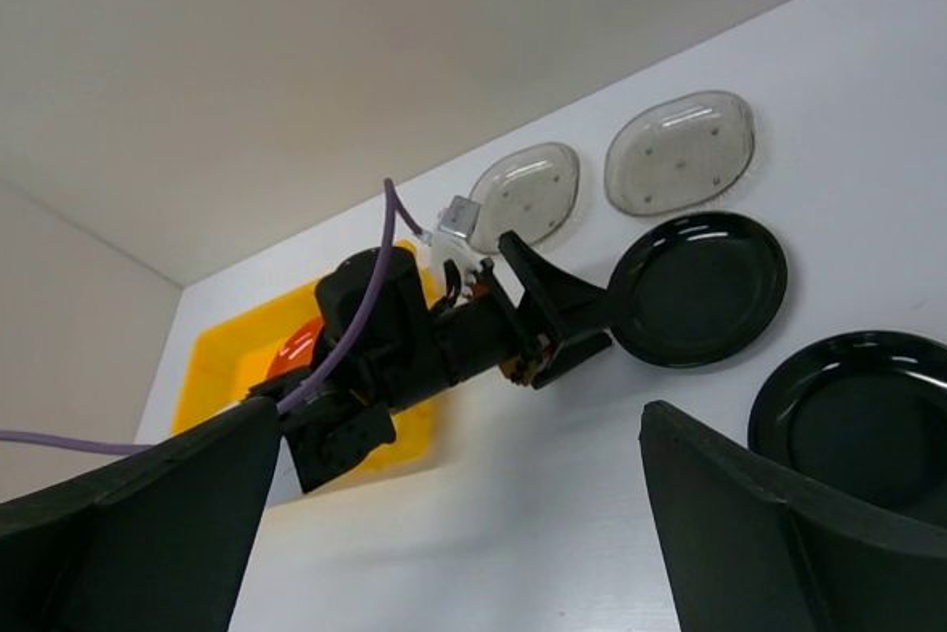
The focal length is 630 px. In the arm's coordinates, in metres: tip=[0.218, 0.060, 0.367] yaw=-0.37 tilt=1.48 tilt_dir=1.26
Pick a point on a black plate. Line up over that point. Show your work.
Black plate: pixel (698, 287)
Spot straight below the gripper: (785, 624)
Offset right in the picture ≈ -0.004 m
Offset up in the picture ≈ 0.262 m
Picture right, in the arm's axes = (cos(yaw), sin(yaw)) = (cos(-0.37), sin(-0.37)) = (0.932, -0.362)
Picture up, in the arm's axes = (-sin(yaw), cos(yaw)) = (0.362, 0.932)
Move = offset right · picture right + offset up · picture up = -0.004 · (0.932, -0.362) + 0.262 · (0.362, 0.932) = (0.091, 0.246) m
New position = tip + move = (0.218, 0.060) + (0.091, 0.246) = (0.309, 0.306) m
Length of the move = √(0.091² + 0.246²) = 0.262 m
Lined up before moving (within 0.02 m)? 0.262 ≥ 0.02, so no
